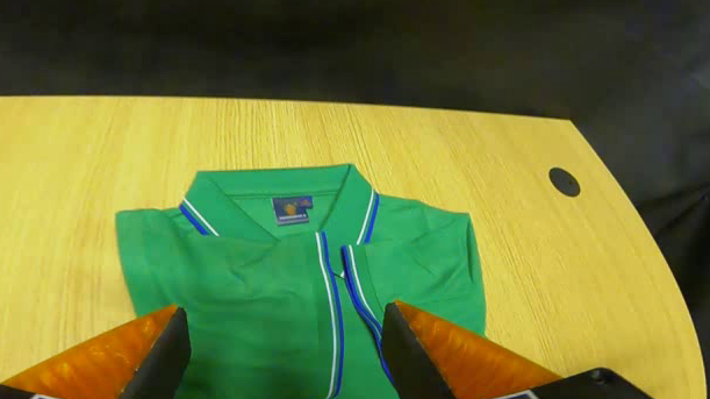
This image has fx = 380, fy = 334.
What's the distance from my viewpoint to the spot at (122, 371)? Approximately 3.3 inches.
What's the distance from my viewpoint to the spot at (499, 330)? Approximately 11.2 inches.
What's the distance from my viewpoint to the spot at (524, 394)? Approximately 3.1 inches.
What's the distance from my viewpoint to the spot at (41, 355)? Approximately 6.6 inches.
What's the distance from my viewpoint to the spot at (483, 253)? Approximately 13.0 inches.
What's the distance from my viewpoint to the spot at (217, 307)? Approximately 9.1 inches.
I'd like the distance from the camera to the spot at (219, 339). Approximately 8.7 inches.
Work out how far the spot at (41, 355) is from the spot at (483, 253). Approximately 14.8 inches.
